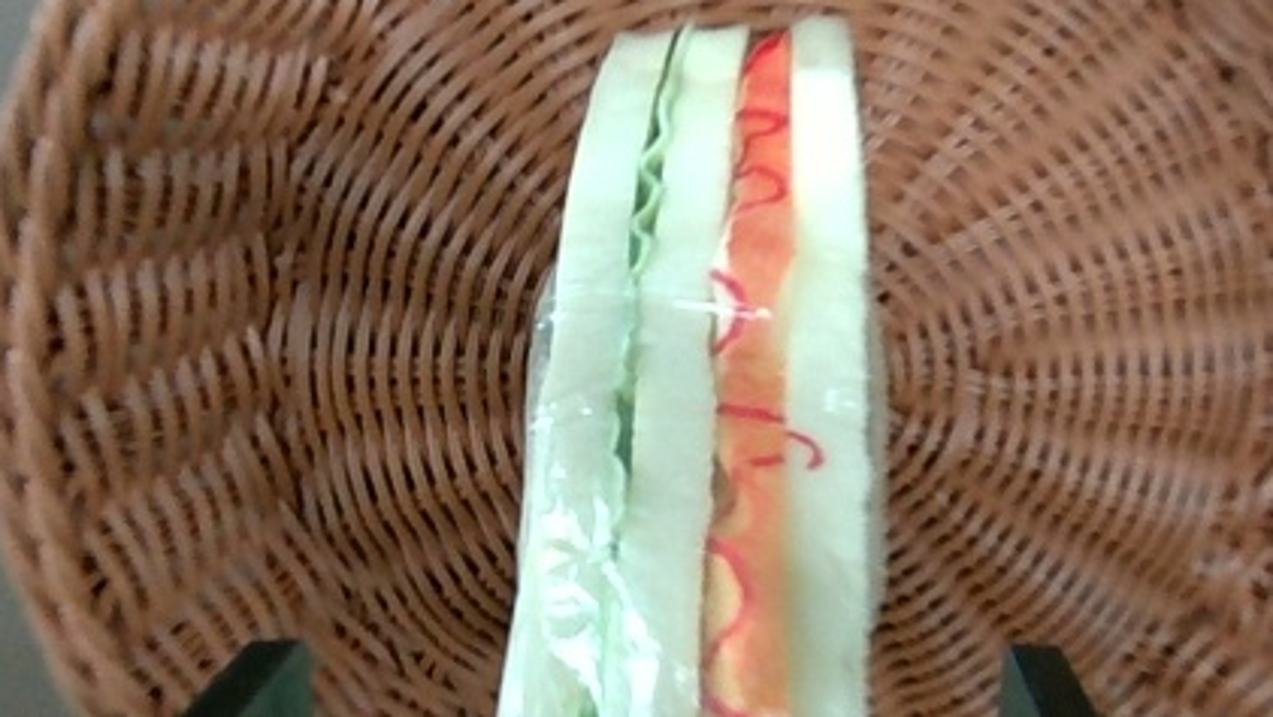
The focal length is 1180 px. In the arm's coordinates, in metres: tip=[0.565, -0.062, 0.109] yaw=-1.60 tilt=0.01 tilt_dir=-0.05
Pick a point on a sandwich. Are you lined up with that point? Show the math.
Sandwich: at (699, 458)
Going straight down, the gripper lands at: (665, 663)
Gap right in the image ~ 0.006 m
Gap up in the image ~ 0.031 m
Image right, in the arm's axes = (cos(yaw), sin(yaw)) = (cos(-1.60), sin(-1.60)) = (-0.029, -1.000)
Image up, in the arm's axes = (-sin(yaw), cos(yaw)) = (1.000, -0.029)
Move = gap right * image right + gap up * image up = 0.006 * (-0.029, -1.000) + 0.031 * (1.000, -0.029) = (0.031, -0.007) m
New position = tip + move = (0.565, -0.062) + (0.031, -0.007) = (0.596, -0.069) m
Length of the move = sqrt(0.031**2 + (-0.007)**2) = 0.032 m
Lined up (within 0.02 m)? 0.032 >= 0.02, so no
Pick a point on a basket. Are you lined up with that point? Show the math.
Basket: at (1229, 304)
Going straight down, the gripper lands at: (665, 663)
Gap right in the image ~ 0.115 m
Gap up in the image ~ 0.034 m
Image right, in the arm's axes = (cos(yaw), sin(yaw)) = (cos(-1.60), sin(-1.60)) = (-0.029, -1.000)
Image up, in the arm's axes = (-sin(yaw), cos(yaw)) = (1.000, -0.029)
Move = gap right * image right + gap up * image up = 0.115 * (-0.029, -1.000) + 0.034 * (1.000, -0.029) = (0.031, -0.116) m
New position = tip + move = (0.565, -0.062) + (0.031, -0.116) = (0.596, -0.178) m
Length of the move = sqrt(0.031**2 + (-0.116)**2) = 0.120 m
Lined up (within 0.02 m)? 0.120 >= 0.02, so no
